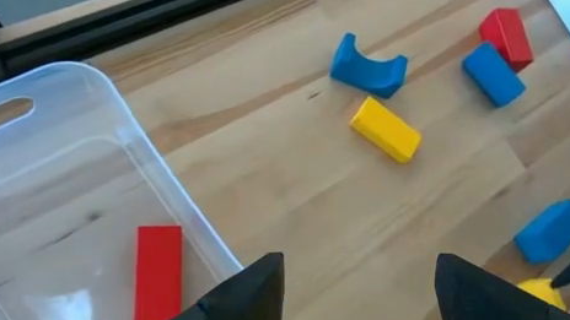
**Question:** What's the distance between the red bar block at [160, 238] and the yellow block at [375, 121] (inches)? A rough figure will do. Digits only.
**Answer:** 8

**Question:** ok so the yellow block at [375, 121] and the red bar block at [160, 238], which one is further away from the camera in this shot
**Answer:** yellow block

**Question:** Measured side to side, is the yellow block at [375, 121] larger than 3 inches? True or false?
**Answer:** False.

